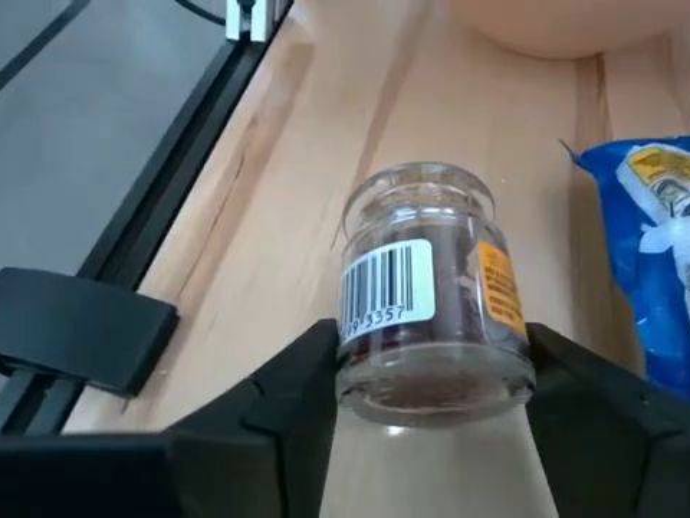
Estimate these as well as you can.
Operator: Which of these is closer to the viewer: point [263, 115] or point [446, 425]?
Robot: point [446, 425]
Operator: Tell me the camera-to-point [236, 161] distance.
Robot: around 0.171 m
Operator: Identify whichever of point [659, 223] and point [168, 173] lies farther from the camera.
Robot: point [168, 173]
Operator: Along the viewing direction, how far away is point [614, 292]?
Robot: around 0.123 m
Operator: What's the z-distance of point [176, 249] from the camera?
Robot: around 0.152 m
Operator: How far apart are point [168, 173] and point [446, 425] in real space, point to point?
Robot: around 0.127 m
